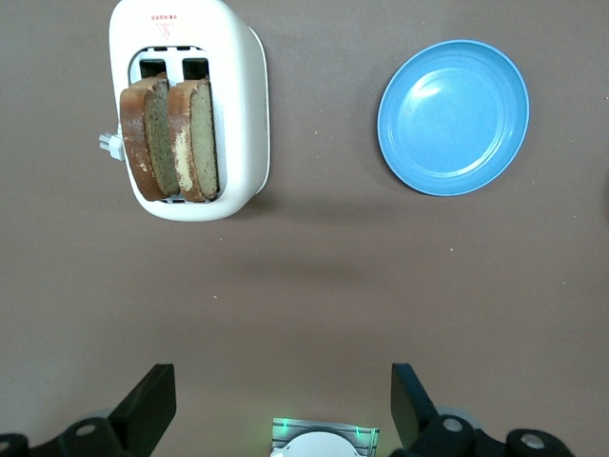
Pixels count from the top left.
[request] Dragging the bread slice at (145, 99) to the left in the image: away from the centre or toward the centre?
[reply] away from the centre
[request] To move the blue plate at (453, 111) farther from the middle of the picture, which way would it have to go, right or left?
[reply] right
